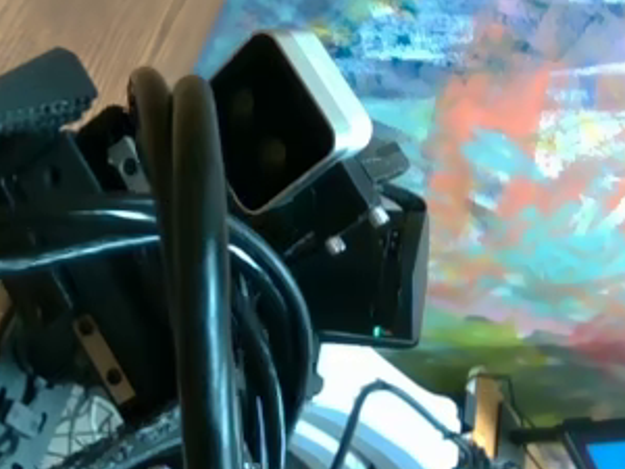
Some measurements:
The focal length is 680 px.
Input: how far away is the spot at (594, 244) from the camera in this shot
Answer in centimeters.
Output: 116.4 centimetres
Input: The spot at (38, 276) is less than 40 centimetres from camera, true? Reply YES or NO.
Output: YES
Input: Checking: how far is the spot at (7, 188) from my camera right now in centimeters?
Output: 21.7 centimetres
